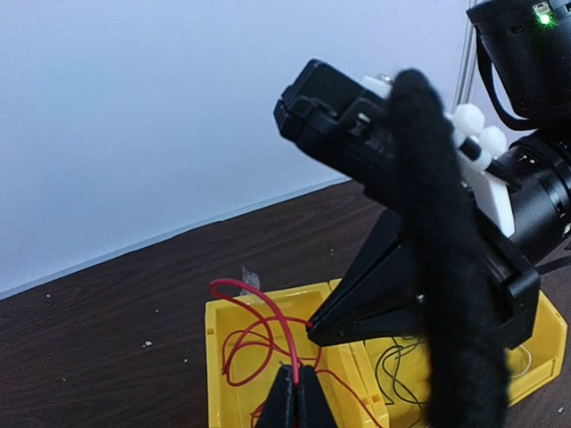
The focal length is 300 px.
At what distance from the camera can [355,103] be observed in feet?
0.24

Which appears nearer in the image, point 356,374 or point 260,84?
point 356,374

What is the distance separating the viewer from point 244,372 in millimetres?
287

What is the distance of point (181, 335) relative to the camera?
323 mm

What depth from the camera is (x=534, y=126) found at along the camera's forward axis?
4.30 inches

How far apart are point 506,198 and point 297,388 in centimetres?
9.8

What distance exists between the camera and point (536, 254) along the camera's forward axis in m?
0.11

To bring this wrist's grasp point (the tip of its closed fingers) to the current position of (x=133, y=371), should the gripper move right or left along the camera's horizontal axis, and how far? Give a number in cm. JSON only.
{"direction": "left", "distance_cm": 18.3}

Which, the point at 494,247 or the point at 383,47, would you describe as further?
the point at 383,47

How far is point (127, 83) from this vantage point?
0.33 meters

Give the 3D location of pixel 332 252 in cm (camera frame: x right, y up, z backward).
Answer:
(5.6, -4.3, -42.6)

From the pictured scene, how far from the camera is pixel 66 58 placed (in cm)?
26.2

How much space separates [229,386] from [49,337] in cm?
28.1

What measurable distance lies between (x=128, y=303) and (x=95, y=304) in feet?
0.18

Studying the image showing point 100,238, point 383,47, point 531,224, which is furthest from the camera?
point 383,47

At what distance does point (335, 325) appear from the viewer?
0.472ft

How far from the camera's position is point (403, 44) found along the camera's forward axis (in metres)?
0.48

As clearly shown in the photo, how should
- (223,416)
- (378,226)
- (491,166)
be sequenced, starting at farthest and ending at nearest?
1. (223,416)
2. (378,226)
3. (491,166)

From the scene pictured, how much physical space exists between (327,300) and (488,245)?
83 mm

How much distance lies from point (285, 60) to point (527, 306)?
0.44m

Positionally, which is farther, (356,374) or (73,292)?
(73,292)

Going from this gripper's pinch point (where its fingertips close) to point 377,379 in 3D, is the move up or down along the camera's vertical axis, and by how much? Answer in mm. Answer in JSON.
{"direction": "down", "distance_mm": 110}

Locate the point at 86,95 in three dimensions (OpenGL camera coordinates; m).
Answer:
(-0.269, 0.165, -0.304)

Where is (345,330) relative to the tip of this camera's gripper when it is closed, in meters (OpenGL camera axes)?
(0.027, -0.003, -0.056)

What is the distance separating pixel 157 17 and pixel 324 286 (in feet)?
1.24

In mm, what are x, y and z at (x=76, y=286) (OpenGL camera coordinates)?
(-331, -97, -371)

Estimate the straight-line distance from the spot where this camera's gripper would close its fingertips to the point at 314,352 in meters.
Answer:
0.23
